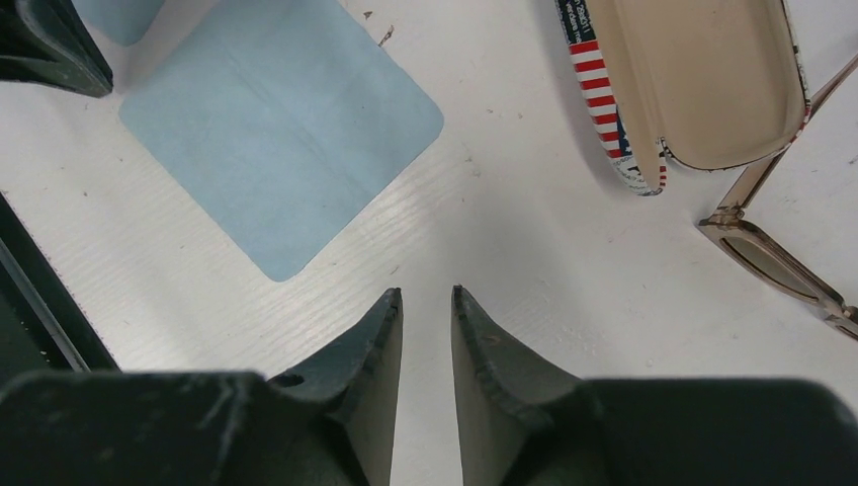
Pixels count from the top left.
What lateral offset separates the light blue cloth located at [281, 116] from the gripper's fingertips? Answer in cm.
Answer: left 8.2
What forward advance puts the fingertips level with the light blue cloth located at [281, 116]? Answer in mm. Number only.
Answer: 131
